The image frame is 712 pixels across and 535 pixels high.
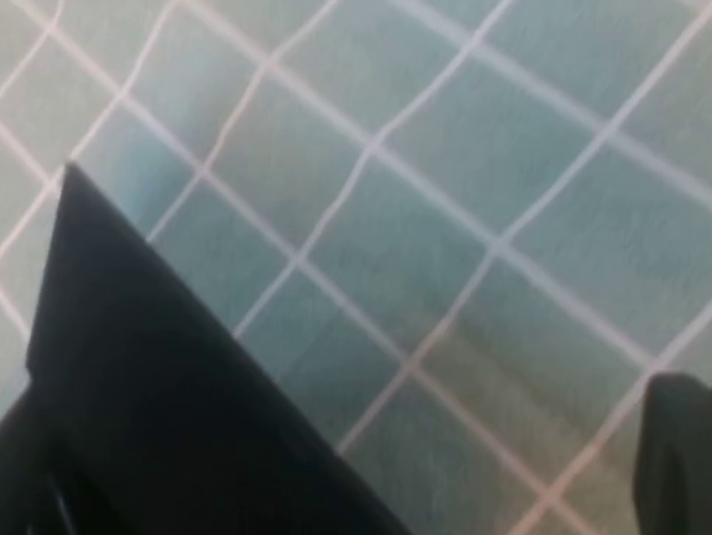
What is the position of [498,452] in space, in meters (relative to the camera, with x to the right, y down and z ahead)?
(0.039, 0.050, 0.240)

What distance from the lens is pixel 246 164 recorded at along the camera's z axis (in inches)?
12.28

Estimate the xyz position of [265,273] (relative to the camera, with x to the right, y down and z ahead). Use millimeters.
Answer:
(-30, 2, 293)

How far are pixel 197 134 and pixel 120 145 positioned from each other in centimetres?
3.6

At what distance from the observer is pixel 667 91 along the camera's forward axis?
0.251 metres

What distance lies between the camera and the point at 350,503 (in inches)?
7.34

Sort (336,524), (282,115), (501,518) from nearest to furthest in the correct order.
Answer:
(336,524) < (501,518) < (282,115)

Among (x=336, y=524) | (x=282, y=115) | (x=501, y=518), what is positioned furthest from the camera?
(x=282, y=115)

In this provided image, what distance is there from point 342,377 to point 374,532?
89 mm

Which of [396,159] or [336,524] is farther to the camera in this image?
[396,159]

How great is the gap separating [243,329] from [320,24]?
0.368ft

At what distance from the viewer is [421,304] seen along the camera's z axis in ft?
0.868

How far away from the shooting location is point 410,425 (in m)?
0.254

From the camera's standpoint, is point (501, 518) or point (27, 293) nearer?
point (501, 518)

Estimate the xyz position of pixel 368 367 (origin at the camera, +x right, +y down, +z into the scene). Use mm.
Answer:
(4, 30, 266)

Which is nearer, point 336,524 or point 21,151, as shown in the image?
point 336,524

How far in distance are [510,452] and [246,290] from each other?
0.105 meters

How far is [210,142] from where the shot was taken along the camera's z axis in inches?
12.70

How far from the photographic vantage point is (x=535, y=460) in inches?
9.24

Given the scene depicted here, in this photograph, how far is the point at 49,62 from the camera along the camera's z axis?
0.377m

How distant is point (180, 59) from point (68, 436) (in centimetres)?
16.8

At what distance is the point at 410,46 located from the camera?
0.296 metres

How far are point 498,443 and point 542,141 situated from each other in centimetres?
9.0
